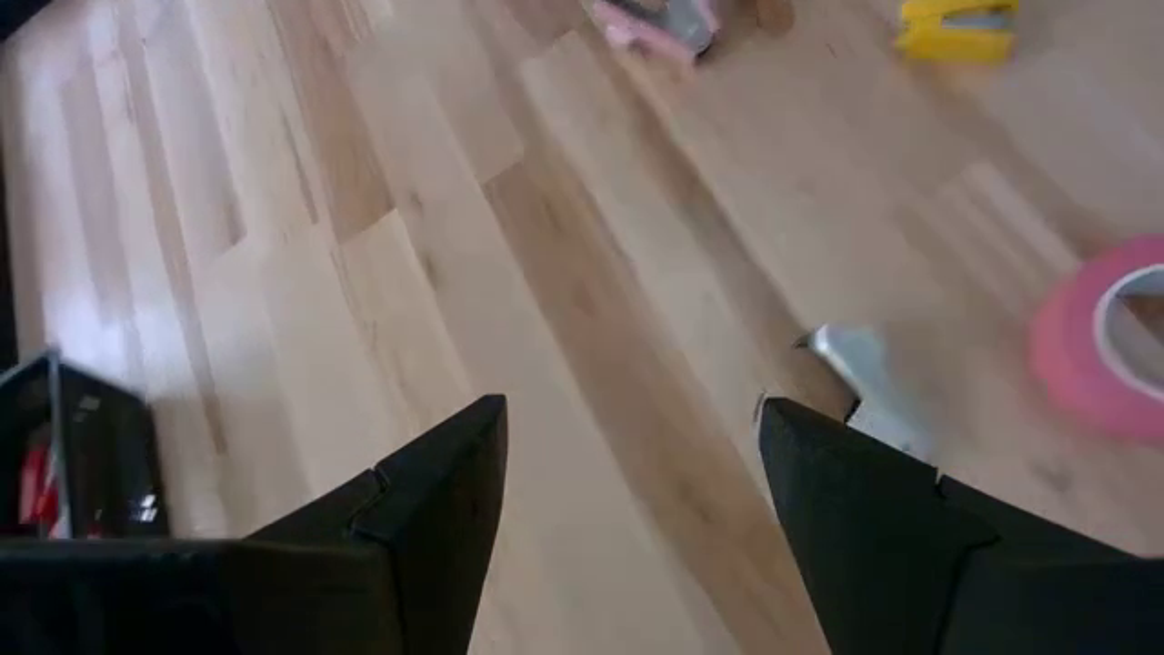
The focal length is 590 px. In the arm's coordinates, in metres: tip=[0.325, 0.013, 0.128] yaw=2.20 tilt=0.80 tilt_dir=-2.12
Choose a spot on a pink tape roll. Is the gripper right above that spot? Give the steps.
Pink tape roll: at (1110, 346)
Going straight down, the gripper lands at: (738, 497)
Error right in the picture ~ 0.113 m
Error up in the picture ~ 0.035 m
Picture right, in the arm's axes = (cos(yaw), sin(yaw)) = (cos(2.20), sin(2.20)) = (-0.589, 0.808)
Picture up, in the arm's axes = (-sin(yaw), cos(yaw)) = (-0.808, -0.589)
Move = error right * picture right + error up * picture up = 0.113 * (-0.589, 0.808) + 0.035 * (-0.808, -0.589) = (-0.095, 0.071) m
Target = tip + move = (0.325, 0.013) + (-0.095, 0.071) = (0.230, 0.084) m
Distance to move = sqrt((-0.095)**2 + 0.071**2) = 0.119 m
Lined up (within 0.02 m)? 0.119 >= 0.02, so no
